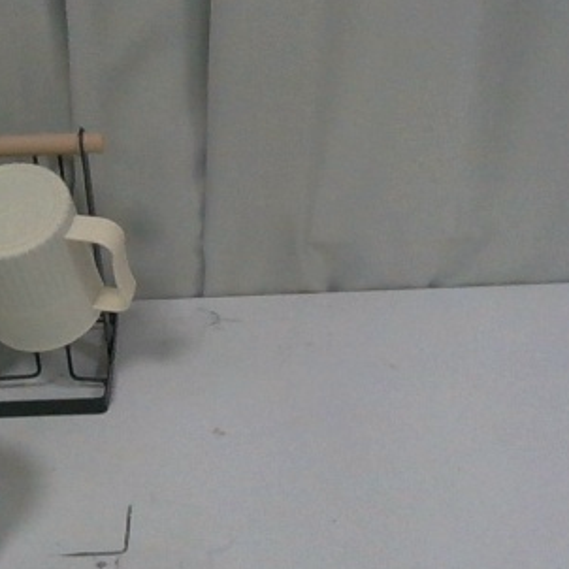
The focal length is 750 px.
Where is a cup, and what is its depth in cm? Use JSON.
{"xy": [19, 238], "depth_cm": 41.6}
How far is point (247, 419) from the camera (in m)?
0.51
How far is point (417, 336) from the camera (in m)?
0.58
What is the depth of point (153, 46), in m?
0.51
